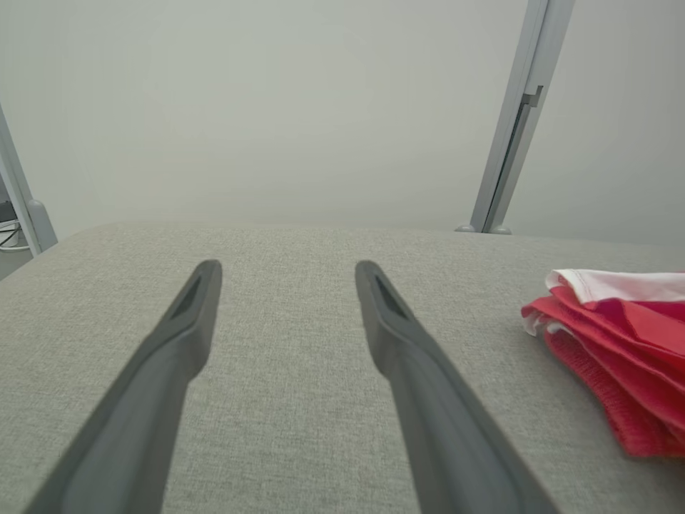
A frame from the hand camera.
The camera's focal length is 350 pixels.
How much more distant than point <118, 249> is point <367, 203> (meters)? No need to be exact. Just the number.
0.36
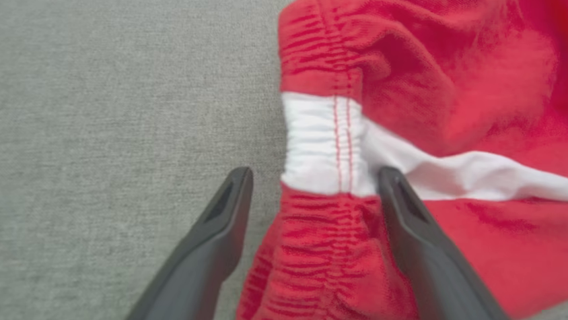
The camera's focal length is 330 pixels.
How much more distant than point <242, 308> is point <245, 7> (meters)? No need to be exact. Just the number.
0.14
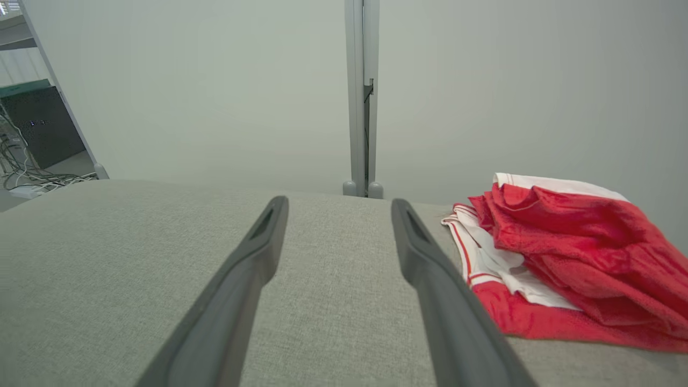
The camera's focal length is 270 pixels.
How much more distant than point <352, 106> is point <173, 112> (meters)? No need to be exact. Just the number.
0.13
